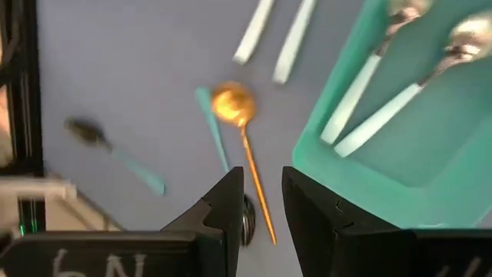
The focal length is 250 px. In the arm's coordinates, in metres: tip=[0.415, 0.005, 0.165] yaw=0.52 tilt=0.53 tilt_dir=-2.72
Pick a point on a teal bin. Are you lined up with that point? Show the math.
Teal bin: at (413, 177)
Where the gripper would land: (337, 113)
Gap right in the image ≈ 0.070 m
Gap up in the image ≈ -0.053 m
Image right, in the arm's axes = (cos(yaw), sin(yaw)) = (cos(0.52), sin(0.52)) = (0.868, 0.497)
Image up, in the arm's axes = (-sin(yaw), cos(yaw)) = (-0.497, 0.868)
Move = gap right * image right + gap up * image up = 0.070 * (0.868, 0.497) + (-0.053) * (-0.497, 0.868) = (0.087, -0.011) m
Target = tip + move = (0.415, 0.005) + (0.087, -0.011) = (0.502, -0.006) m
Length of the move = sqrt(0.087^2 + (-0.011)^2) = 0.088 m
Lined up (within 0.02 m)? 0.088 >= 0.02, so no
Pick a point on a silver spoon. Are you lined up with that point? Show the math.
Silver spoon: at (469, 48)
Where the gripper would land: (337, 113)
Gap right in the image ≈ 0.084 m
Gap up in the image ≈ 0.057 m
Image right, in the arm's axes = (cos(yaw), sin(yaw)) = (cos(0.52), sin(0.52)) = (0.868, 0.497)
Image up, in the arm's axes = (-sin(yaw), cos(yaw)) = (-0.497, 0.868)
Move = gap right * image right + gap up * image up = 0.084 * (0.868, 0.497) + 0.057 * (-0.497, 0.868) = (0.045, 0.091) m
Target = tip + move = (0.415, 0.005) + (0.045, 0.091) = (0.460, 0.096) m
Length of the move = sqrt(0.045^2 + 0.091^2) = 0.102 m
Lined up (within 0.02 m)? 0.102 >= 0.02, so no
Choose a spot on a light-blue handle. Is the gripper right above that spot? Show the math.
Light-blue handle: at (146, 175)
Where the gripper would land: (337, 113)
Gap right in the image ≈ -0.273 m
Gap up in the image ≈ -0.128 m
Image right, in the arm's axes = (cos(yaw), sin(yaw)) = (cos(0.52), sin(0.52)) = (0.868, 0.497)
Image up, in the arm's axes = (-sin(yaw), cos(yaw)) = (-0.497, 0.868)
Move = gap right * image right + gap up * image up = -0.273 * (0.868, 0.497) + (-0.128) * (-0.497, 0.868) = (-0.173, -0.247) m
Target = tip + move = (0.415, 0.005) + (-0.173, -0.247) = (0.242, -0.242) m
Length of the move = sqrt((-0.173)^2 + (-0.247)^2) = 0.302 m
Lined up (within 0.02 m)? 0.302 >= 0.02, so no
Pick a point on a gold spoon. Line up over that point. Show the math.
Gold spoon: at (233, 101)
Where the gripper would land: (337, 113)
Gap right in the image ≈ -0.103 m
Gap up in the image ≈ 0.006 m
Image right, in the arm's axes = (cos(yaw), sin(yaw)) = (cos(0.52), sin(0.52)) = (0.868, 0.497)
Image up, in the arm's axes = (-sin(yaw), cos(yaw)) = (-0.497, 0.868)
Move = gap right * image right + gap up * image up = -0.103 * (0.868, 0.497) + 0.006 * (-0.497, 0.868) = (-0.092, -0.046) m
Target = tip + move = (0.415, 0.005) + (-0.092, -0.046) = (0.323, -0.041) m
Length of the move = sqrt((-0.092)^2 + (-0.046)^2) = 0.103 m
Lined up before the move (within 0.02 m)? 0.103 >= 0.02, so no
